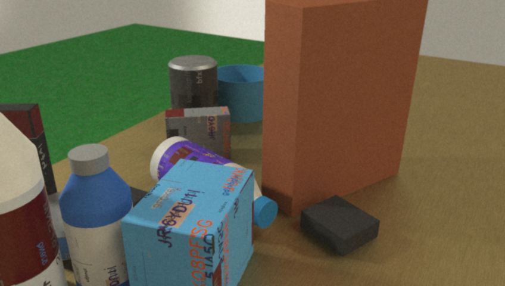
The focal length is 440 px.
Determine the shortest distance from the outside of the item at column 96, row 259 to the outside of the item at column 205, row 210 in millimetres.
approx. 14 mm
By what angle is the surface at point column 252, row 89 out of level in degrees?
approx. 90°
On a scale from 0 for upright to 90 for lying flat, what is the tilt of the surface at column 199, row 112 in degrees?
approx. 90°
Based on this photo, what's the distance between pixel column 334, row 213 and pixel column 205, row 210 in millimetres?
approx. 174 mm
